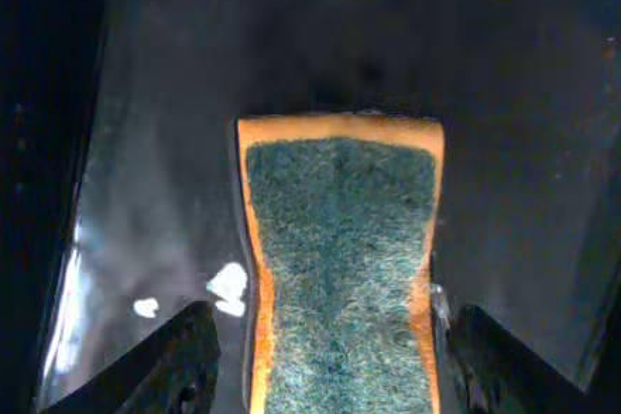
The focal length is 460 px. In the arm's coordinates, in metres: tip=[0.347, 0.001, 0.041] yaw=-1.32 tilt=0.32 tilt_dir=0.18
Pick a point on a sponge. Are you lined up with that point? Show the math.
Sponge: at (343, 250)
Spot straight below the gripper: (329, 295)
Offset right in the image ~ 0.004 m
Offset up in the image ~ 0.011 m
Image right, in the arm's axes = (cos(yaw), sin(yaw)) = (cos(-1.32), sin(-1.32)) = (0.248, -0.969)
Image up, in the arm's axes = (-sin(yaw), cos(yaw)) = (0.969, 0.248)
Move = offset right * image right + offset up * image up = 0.004 * (0.248, -0.969) + 0.011 * (0.969, 0.248) = (0.012, -0.001) m
Target = tip + move = (0.347, 0.001) + (0.012, -0.001) = (0.359, 0.000) m
Distance to move = sqrt(0.012**2 + (-0.001)**2) = 0.012 m
Lined up (within 0.02 m)? 0.012 < 0.02, so yes
